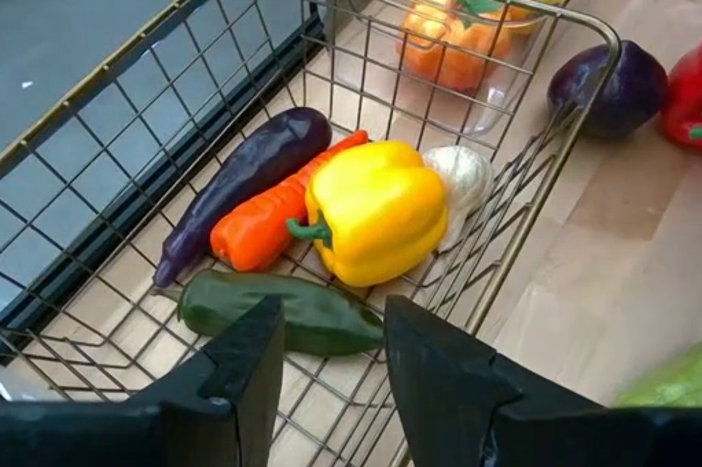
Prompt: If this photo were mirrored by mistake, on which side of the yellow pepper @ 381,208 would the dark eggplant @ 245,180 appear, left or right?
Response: right

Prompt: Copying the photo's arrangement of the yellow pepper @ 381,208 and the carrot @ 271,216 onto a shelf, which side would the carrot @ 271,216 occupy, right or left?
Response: left

